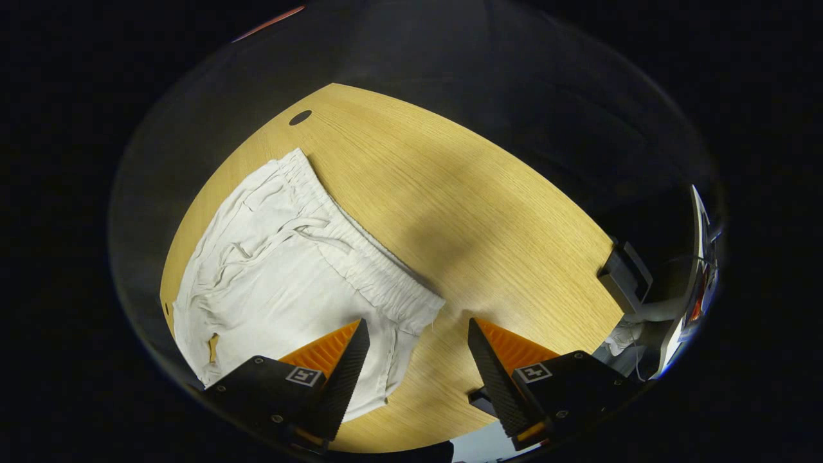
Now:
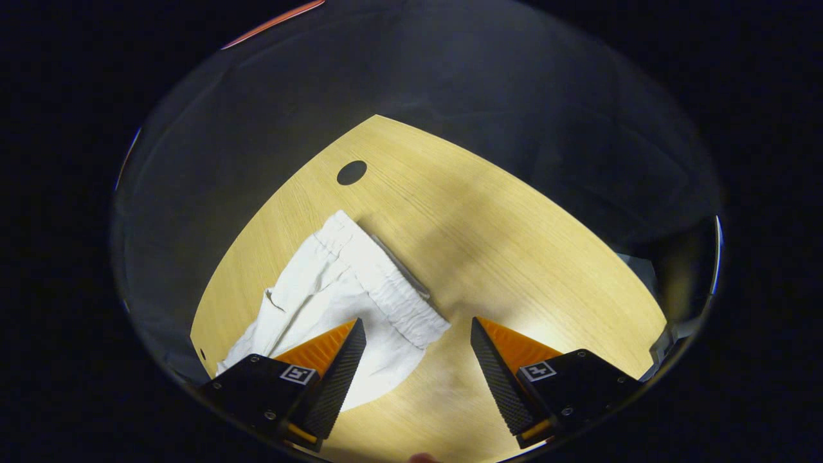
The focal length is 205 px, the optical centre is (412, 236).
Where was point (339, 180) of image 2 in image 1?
[290, 123]
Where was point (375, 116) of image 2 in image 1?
[333, 83]
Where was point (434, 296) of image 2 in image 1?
[328, 172]
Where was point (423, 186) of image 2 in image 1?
[344, 117]
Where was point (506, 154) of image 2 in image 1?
[449, 114]
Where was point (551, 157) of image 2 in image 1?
[496, 120]
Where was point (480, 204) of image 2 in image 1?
[378, 120]
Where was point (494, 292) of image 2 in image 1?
[370, 166]
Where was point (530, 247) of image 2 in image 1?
[406, 140]
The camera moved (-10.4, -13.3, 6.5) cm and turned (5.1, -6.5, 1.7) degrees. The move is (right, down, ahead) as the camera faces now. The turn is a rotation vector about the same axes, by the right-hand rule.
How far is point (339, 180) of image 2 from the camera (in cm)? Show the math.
Match in image 1: (290, 123)
Lens distortion: too large to triangulate
Depth ≈ 29.6 cm
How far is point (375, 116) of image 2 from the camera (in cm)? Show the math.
Match in image 1: (333, 83)
Lens distortion: too large to triangulate
Depth ≈ 37.9 cm
